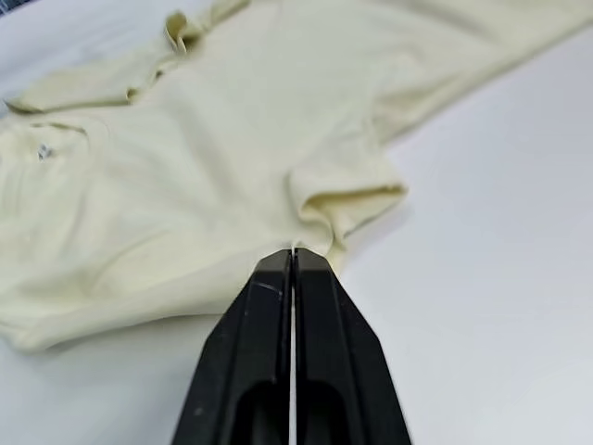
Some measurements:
The distance from the camera to the surface at x=365, y=192 is 147 millimetres.
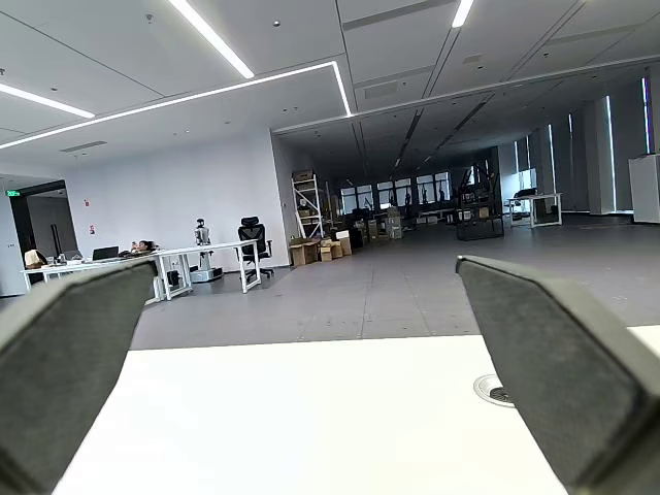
The distance from the camera to the surface at x=203, y=383 is 463 millimetres.
